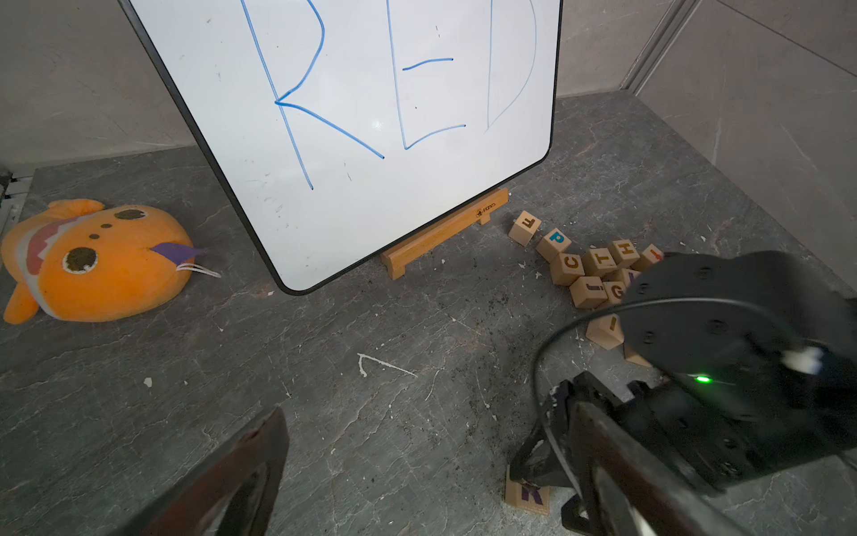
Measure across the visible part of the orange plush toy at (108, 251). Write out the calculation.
Actual size ≈ 9.8 cm
Edges: (106, 209), (112, 319)
Apparent size = √((112 − 106)² + (319 − 209)²) = 110 px
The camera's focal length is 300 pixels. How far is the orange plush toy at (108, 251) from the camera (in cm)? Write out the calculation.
Distance from the camera = focal length × actual size ÷ apparent size = 300 × 9.8 ÷ 110 = 26.7 cm
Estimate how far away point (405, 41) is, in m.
0.274
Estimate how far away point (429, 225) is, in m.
0.372
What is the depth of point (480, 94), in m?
0.344
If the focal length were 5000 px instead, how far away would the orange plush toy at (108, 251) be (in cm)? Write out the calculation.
Distance from the camera = focal length × actual size ÷ apparent size = 5000 × 9.8 ÷ 110 = 445.5 cm
